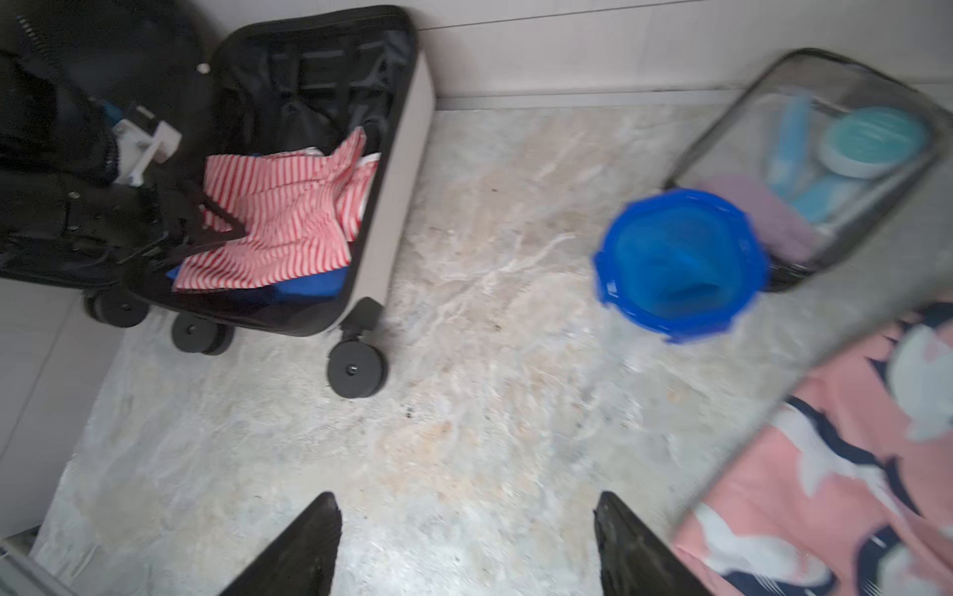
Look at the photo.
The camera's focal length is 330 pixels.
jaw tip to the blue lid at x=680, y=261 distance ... 21 cm
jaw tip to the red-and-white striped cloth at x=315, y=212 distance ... 36 cm
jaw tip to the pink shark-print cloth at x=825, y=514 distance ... 35 cm
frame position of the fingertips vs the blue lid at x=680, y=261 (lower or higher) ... lower
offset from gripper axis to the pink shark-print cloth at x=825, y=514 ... right 30 cm, down 16 cm
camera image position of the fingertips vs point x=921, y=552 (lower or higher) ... higher
